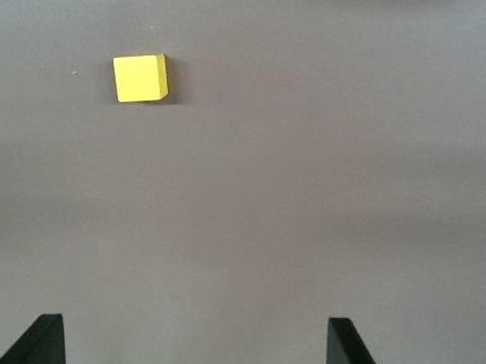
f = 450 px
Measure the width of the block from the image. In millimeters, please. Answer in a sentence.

A gripper closing on the block needs an opening of about 56mm.

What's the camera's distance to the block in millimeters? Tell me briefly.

The camera's distance to the block comes out to 502mm.

